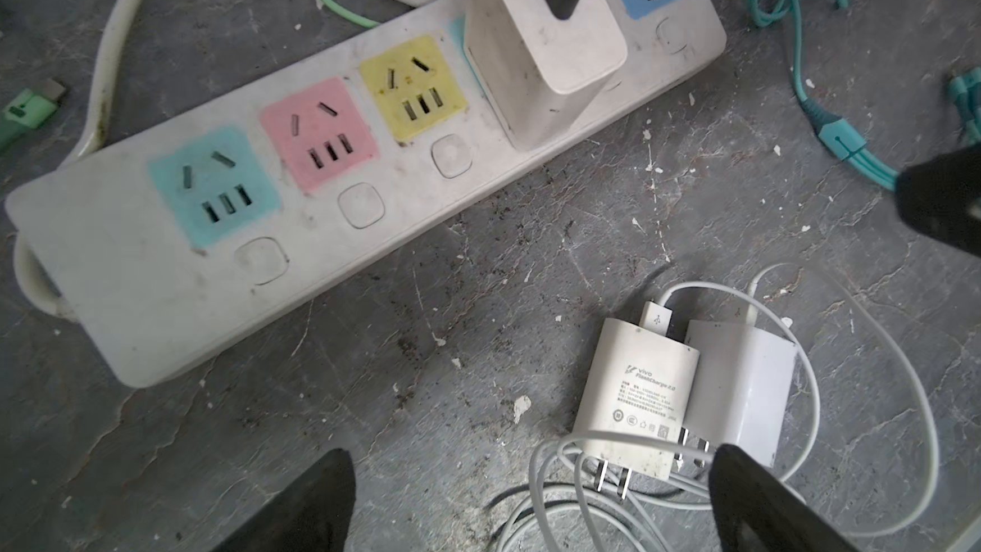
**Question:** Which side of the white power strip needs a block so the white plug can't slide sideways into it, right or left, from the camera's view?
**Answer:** Right

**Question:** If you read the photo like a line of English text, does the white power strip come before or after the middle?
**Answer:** Before

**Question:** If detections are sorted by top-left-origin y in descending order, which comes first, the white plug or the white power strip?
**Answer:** The white power strip

